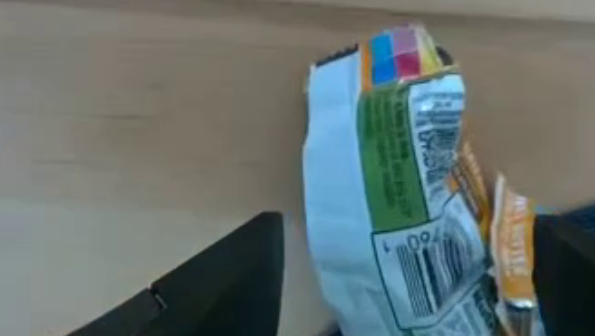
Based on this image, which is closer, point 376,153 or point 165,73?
point 376,153

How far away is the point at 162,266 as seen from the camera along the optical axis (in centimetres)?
14.3

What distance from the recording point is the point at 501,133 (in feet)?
0.432

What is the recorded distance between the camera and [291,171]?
13.6 centimetres

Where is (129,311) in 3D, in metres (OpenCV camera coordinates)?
(-0.019, 0.017, 0.072)

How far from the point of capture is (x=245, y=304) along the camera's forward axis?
0.084m

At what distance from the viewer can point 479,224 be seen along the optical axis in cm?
11.5

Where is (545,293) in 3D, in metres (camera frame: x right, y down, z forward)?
(0.042, 0.021, 0.096)

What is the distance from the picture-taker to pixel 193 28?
128 millimetres

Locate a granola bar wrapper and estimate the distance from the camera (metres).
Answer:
(405,240), 0.108 metres

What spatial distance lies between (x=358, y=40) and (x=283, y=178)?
3.6 cm

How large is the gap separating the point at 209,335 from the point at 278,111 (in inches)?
2.75

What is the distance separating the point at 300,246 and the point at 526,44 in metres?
0.070

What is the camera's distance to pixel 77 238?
14.2cm

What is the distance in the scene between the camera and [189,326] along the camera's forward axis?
6.7cm

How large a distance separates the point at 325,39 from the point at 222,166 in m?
0.037

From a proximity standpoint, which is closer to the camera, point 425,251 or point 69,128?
point 425,251
